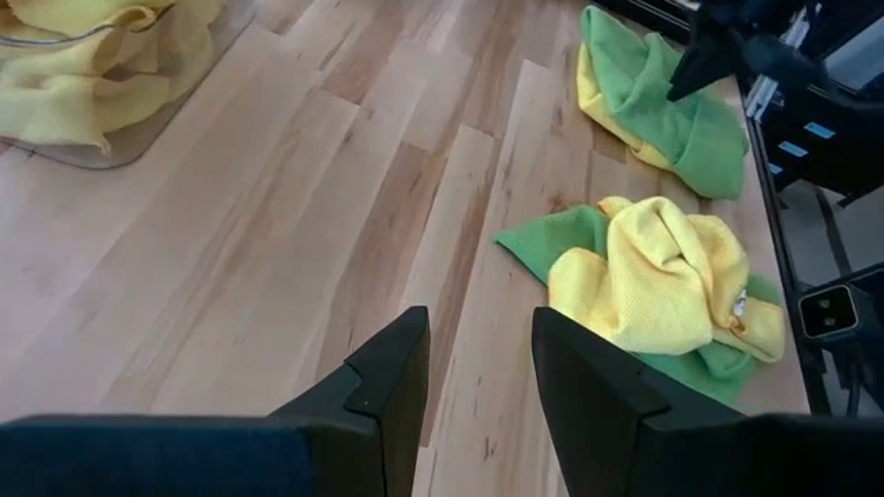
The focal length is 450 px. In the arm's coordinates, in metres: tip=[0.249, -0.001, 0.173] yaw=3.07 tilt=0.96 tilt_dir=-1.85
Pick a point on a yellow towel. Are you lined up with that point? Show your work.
Yellow towel: at (655, 297)
Where the gripper would land if lowered vertically: (371, 455)
Gap right in the picture ≈ 0.178 m
Gap up in the picture ≈ 0.100 m
Picture right, in the arm's axes = (cos(yaw), sin(yaw)) = (cos(3.07), sin(3.07)) = (-0.997, 0.072)
Picture up, in the arm's axes = (-sin(yaw), cos(yaw)) = (-0.072, -0.997)
Move = gap right × picture right + gap up × picture up = 0.178 × (-0.997, 0.072) + 0.100 × (-0.072, -0.997) = (-0.185, -0.087) m
New position = tip + move = (0.249, -0.001) + (-0.185, -0.087) = (0.064, -0.088) m
Length of the move = √((-0.185)² + (-0.087)²) = 0.204 m
Lined up (within 0.02 m)? 0.204 ≥ 0.02, so no
